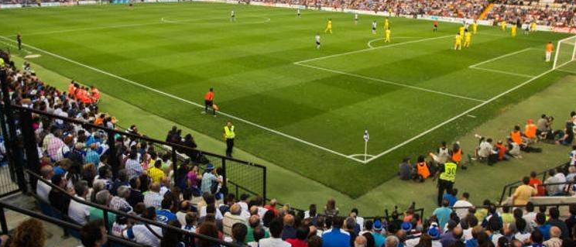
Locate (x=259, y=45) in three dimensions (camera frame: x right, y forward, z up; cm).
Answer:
(-212, 3423, 581)

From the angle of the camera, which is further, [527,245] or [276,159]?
[276,159]

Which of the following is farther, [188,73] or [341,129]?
[188,73]

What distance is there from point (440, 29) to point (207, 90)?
29.3 metres

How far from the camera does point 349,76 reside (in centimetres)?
2543

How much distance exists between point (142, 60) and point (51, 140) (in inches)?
709

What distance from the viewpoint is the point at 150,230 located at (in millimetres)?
6197

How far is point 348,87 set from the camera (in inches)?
917

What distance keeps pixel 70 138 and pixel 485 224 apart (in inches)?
374

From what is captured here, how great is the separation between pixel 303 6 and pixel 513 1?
2665 centimetres

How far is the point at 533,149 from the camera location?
54.2 ft

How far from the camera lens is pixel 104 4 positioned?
2563 inches

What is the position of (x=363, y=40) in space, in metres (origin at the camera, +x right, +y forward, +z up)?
(5.96, 37.16, 6.64)

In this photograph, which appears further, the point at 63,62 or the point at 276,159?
the point at 63,62

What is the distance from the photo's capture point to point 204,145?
16214 millimetres

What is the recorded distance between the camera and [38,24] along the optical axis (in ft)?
139

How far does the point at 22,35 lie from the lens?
36.4m

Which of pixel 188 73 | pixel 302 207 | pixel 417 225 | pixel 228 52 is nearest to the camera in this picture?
pixel 417 225

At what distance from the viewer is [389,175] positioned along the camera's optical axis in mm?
14441

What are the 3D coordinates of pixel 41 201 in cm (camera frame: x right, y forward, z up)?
(-370, 697, -117)

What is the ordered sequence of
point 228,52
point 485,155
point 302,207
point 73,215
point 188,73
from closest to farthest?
point 73,215 < point 302,207 < point 485,155 < point 188,73 < point 228,52

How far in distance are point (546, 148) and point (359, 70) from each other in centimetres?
1187

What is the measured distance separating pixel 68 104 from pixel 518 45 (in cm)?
3305
